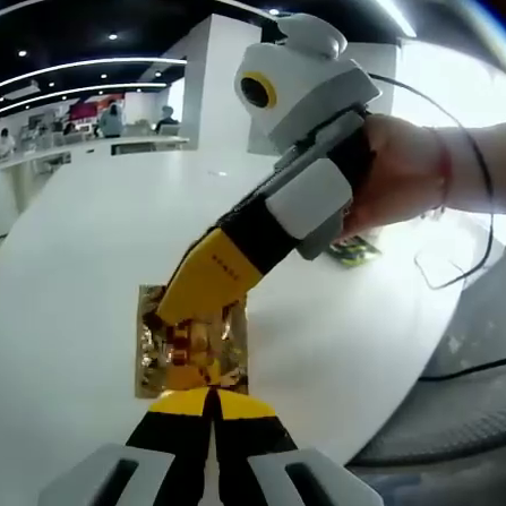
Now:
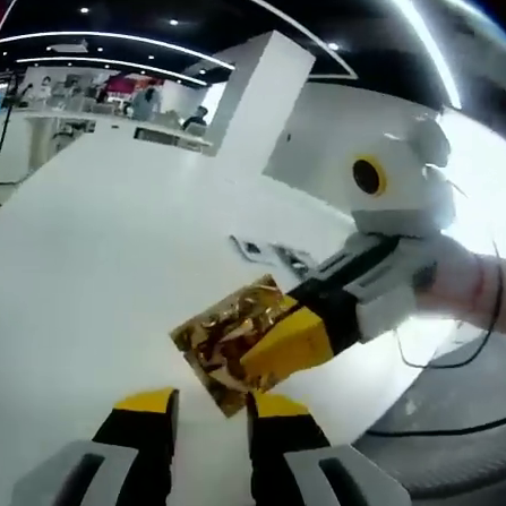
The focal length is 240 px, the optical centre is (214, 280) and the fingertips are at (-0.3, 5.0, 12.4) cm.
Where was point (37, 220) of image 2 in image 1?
[29, 260]
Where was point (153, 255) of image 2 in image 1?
[148, 260]
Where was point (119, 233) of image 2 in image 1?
[110, 249]
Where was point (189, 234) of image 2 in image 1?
[182, 230]
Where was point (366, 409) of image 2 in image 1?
[407, 358]
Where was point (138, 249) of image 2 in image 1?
[132, 259]
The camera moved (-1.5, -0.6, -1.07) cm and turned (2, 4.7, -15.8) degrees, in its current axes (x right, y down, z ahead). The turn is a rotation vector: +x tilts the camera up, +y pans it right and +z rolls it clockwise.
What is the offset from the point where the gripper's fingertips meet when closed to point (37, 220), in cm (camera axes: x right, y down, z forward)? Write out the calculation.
Same point in image 1: (29, 260)
Lens distortion: noticeable, but triangulation still works here
Corrected for the turn = (29, 260) rotated by (-2, -4.7, 15.8) degrees = (9, 212)
Parallax in x = 9 - 37 = -28 px
Pixels from centre = 9 - 214 = -205 px
Depth = (focal length · move right - pixels from centre · move ahead) / parallax = (240 · (-1.5) - (-205) · (-1.07)) / (-28) = (-360 - 219.35) / (-28) = -579.35 / (-28) = 20.7 cm
Right of the camera ≈ -19.6 cm
Down from the camera ≈ -6.7 cm
From the fingertips = (right, down, depth) - fingertips = (-19.6, -6.7, 20.7) - (-0.3, 5.0, 12.4) = (-19.3, -11.7, 8.3) cm
Between the fingers? no
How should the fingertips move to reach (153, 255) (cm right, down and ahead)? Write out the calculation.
Same point in image 1: (148, 260)
Lens distortion: small
Corrected for the turn = (148, 260) rotated by (-2, -4.7, 15.8) degrees = (134, 248)
Parallax in x = 134 - 153 = -19 px
Pixels from centre = 134 - 214 = -80 px
Depth = (focal length · move right - pixels from centre · move ahead) / parallax = (240 · (-1.5) - (-80) · (-1.07)) / (-19) = (-360 - 85.6) / (-19) = -445.6 / (-19) = 23.5 cm
Right of the camera = (x - centre x) · depth / focal length = (153 - 214) · 23.5 / 240 = -6.0 cm
Down from the camera = (y - centre y) · depth / focal length = (255 - 280) · 23.5 / 240 = -2.4 cm
From the fingertips = (right, down, depth) - fingertips = (-6.0, -2.4, 23.5) - (-0.3, 5.0, 12.4) = (-5.7, -7.4, 11.1) cm
Between the fingers? no
